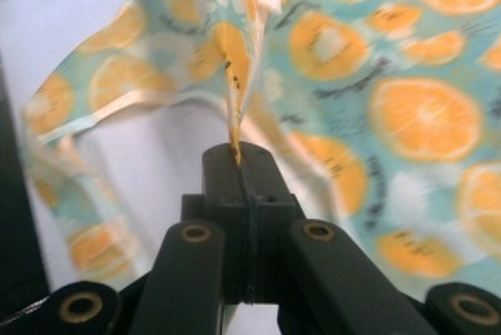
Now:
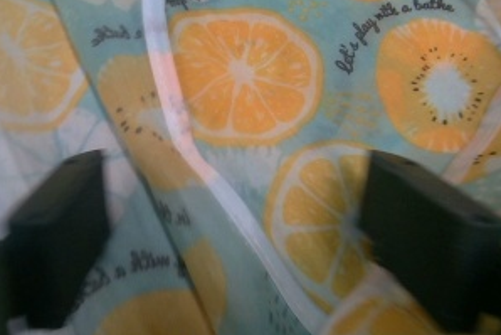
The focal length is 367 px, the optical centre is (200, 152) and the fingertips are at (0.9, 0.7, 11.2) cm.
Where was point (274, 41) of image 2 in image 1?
[443, 98]
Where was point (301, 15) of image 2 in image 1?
[461, 81]
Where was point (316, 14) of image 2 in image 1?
[472, 80]
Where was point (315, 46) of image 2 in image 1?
[473, 101]
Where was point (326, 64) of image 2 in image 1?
[484, 112]
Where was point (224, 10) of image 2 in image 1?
[406, 77]
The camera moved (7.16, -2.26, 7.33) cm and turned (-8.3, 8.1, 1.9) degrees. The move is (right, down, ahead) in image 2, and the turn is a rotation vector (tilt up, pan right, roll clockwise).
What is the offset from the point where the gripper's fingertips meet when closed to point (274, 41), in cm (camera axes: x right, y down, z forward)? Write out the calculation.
In image 1: (443, 98)
Lens distortion: small
Corrected for the turn = (443, 98) rotated by (8.3, -8.1, -1.9) degrees = (378, 42)
Parallax in x = 378 - 274 = 104 px
Pixels from centre = 378 - 200 = 178 px
Depth = (focal length · move right - pixels from centre · move ahead) / parallax = (367 · 7.16 - 178 · 7.33) / 104 = (2627.72 - 1304.74) / 104 = 1322.98 / 104 = 12.7 cm
Right of the camera = (x - centre x) · depth / focal length = (274 - 200) · 12.7 / 367 = 2.6 cm
Down from the camera = (y - centre y) · depth / focal length = (41 - 152) · 12.7 / 367 = -3.8 cm
From the fingertips = (right, down, depth) - fingertips = (2.6, -3.8, 12.7) - (0.9, 0.7, 11.2) = (1.7, -4.5, 1.5) cm
Between the fingers? no
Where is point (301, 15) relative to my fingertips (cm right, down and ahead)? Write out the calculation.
In image 1: (461, 81)
Lens distortion: small
Corrected for the turn = (461, 81) rotated by (8.3, -8.1, -1.9) degrees = (395, 25)
Parallax in x = 395 - 301 = 94 px
Pixels from centre = 395 - 200 = 195 px
Depth = (focal length · move right - pixels from centre · move ahead) / parallax = (367 · 7.16 - 195 · 7.33) / 94 = (2627.72 - 1429.35) / 94 = 1198.37 / 94 = 12.7 cm
Right of the camera = (x - centre x) · depth / focal length = (301 - 200) · 12.7 / 367 = 3.5 cm
Down from the camera = (y - centre y) · depth / focal length = (15 - 152) · 12.7 / 367 = -4.7 cm
From the fingertips = (right, down, depth) - fingertips = (3.5, -4.7, 12.7) - (0.9, 0.7, 11.2) = (2.6, -5.4, 1.5) cm
Between the fingers? no
